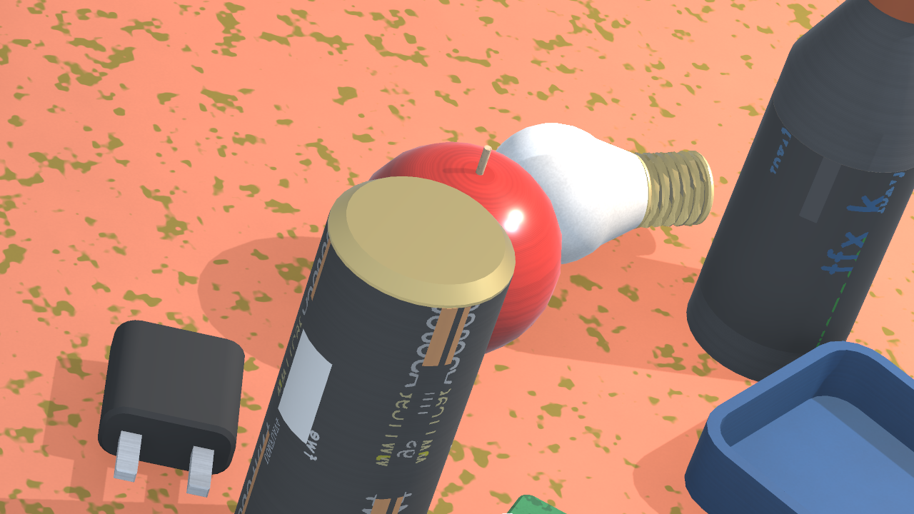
Measured point to point, the charger at 171,401 and the bulb at 610,185 are 7.3 in apart.
Measured point to point, the spot at pixel 318,505 and the spot at pixel 305,6 are 12.3 in apart.
Measured point to point, the spot at pixel 206,464 and the spot at pixel 362,507 are 3.0 in apart.
Measured point to point, the spot at pixel 375,472 and the spot at pixel 166,9 are 12.0 in apart.
The bulb at 610,185 sits 46.8 in from the camera.
From where the picture was taken, the charger at 171,401 is about 42.5 in away.
